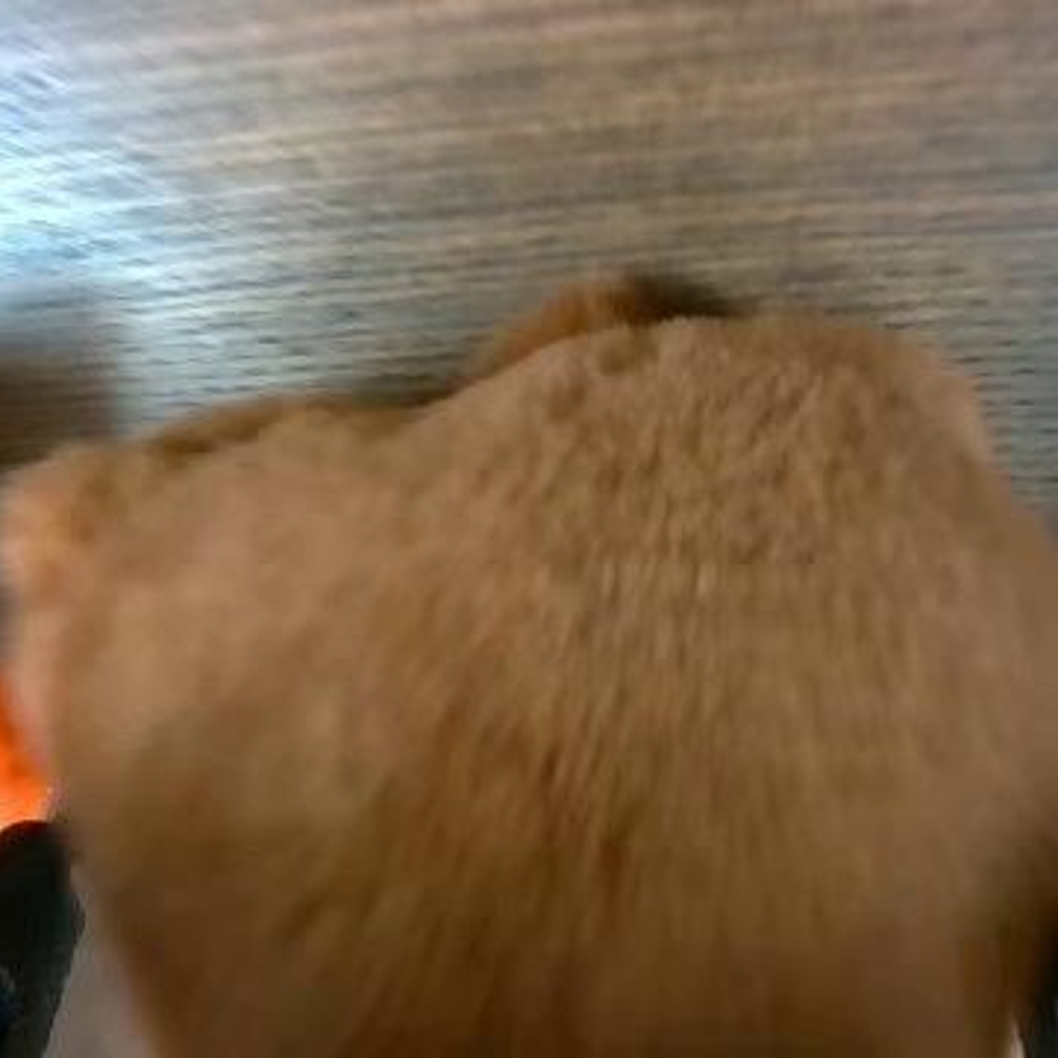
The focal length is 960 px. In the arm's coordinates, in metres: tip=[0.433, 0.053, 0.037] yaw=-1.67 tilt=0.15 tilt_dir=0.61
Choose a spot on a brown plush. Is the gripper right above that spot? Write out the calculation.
Brown plush: at (556, 695)
Spot straight below the gripper: (565, 656)
Offset right in the picture: about 0.003 m
Offset up in the picture: about 0.023 m (measured in the arm's xy plane; from this camera angle, the point appears below the landing spot)
Picture right, in the arm's axes = (cos(yaw), sin(yaw)) = (cos(-1.67), sin(-1.67)) = (-0.099, -0.995)
Picture up, in the arm's axes = (-sin(yaw), cos(yaw)) = (0.995, -0.099)
Move = offset right * picture right + offset up * picture up = 0.003 * (-0.099, -0.995) + 0.023 * (0.995, -0.099) = (0.023, -0.005) m
Target = tip + move = (0.433, 0.053) + (0.023, -0.005) = (0.456, 0.048) m
Length of the move = sqrt(0.023^2 + (-0.005)^2) = 0.024 m
Lined up (within 0.02 m)? 0.024 >= 0.02, so no
